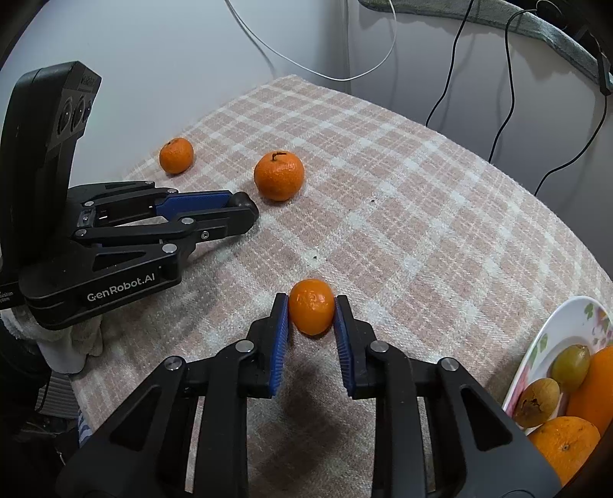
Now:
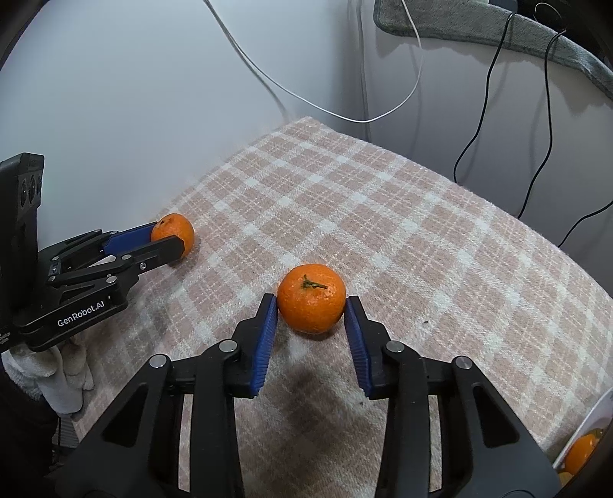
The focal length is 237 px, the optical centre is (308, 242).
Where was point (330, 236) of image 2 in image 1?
[300, 147]
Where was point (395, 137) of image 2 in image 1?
[374, 98]
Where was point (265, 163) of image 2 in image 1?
[253, 106]
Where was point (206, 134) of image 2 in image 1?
[206, 84]
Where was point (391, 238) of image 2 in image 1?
[348, 148]
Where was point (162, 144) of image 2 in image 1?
[169, 90]
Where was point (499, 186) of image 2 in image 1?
[468, 143]
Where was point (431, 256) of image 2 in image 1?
[380, 161]
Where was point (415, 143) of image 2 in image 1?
[392, 103]
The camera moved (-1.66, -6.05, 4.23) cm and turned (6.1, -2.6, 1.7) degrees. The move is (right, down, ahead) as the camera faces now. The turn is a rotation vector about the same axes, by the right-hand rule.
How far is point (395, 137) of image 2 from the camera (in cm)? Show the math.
In image 1: (374, 98)
Lens distortion: too large to triangulate
Estimated depth ≈ 39.5 cm
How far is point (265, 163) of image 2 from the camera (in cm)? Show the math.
In image 1: (253, 106)
Lens distortion: too large to triangulate
Estimated depth ≈ 24.2 cm
